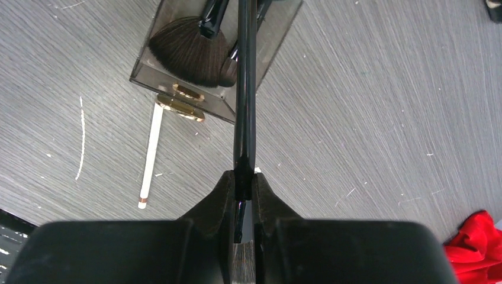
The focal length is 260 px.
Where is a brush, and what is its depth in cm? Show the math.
Pixel: (189, 45)
Endpoints: (148, 43), (227, 43)
Apparent size = 227 - 148 = 79 px
Real size: about 6.3 cm
Distance from the camera = focal length * real size / apparent size = 260 * 6.3 / 79 = 20.7 cm
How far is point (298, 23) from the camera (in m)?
0.237
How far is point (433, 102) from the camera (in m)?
0.334
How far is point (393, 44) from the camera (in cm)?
27.8
